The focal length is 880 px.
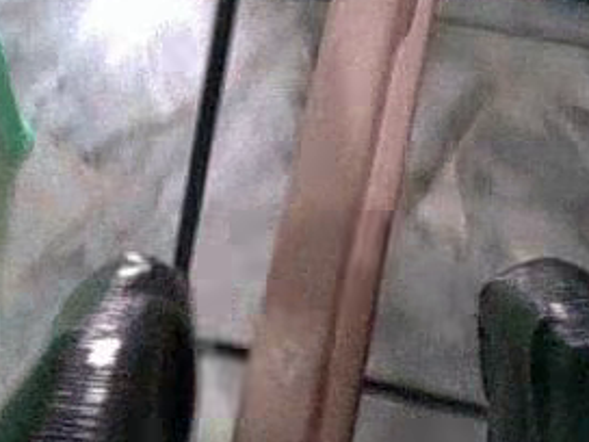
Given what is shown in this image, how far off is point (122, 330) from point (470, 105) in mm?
1144

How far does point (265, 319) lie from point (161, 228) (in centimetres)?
88.7

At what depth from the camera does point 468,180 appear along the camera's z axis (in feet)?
3.60

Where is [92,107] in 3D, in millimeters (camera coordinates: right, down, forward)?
(-247, -139, 1070)

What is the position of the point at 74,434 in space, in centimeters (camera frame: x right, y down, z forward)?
(-1.6, 1.6, 6.4)

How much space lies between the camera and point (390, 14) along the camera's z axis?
0.11 meters

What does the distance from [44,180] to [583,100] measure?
0.74 meters

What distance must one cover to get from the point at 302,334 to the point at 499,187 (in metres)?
1.04

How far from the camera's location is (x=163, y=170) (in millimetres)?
1027

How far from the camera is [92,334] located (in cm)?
8.0

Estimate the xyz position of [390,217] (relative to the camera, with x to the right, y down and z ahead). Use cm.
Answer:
(1.1, 0.0, 10.2)

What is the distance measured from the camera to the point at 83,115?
105.9 centimetres

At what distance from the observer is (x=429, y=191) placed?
107.4cm

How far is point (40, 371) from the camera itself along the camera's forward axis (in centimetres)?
7.3

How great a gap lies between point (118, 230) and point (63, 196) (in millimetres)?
77

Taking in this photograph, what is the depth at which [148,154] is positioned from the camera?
1038 mm

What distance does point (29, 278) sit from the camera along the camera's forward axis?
903 mm

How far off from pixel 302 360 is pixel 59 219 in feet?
2.96
